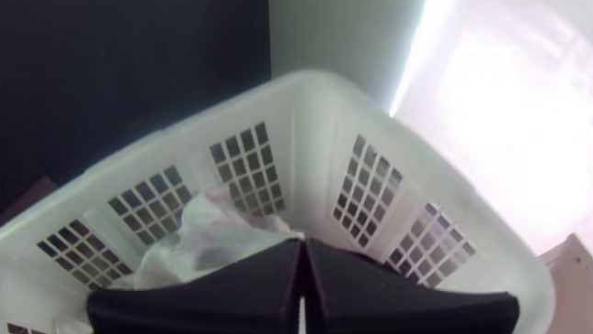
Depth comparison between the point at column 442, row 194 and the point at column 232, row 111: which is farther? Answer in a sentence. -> In this photo, of the point at column 442, row 194 and the point at column 232, row 111, the more distant one is the point at column 232, row 111.
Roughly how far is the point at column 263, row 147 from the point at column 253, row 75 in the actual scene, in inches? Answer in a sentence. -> The Euclidean distance from the point at column 263, row 147 to the point at column 253, row 75 measures 30.3 in.
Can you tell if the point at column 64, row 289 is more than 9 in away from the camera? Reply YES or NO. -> YES
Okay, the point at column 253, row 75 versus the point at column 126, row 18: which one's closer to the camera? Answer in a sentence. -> Of the point at column 126, row 18 and the point at column 253, row 75, the one nearer the lens is the point at column 126, row 18.
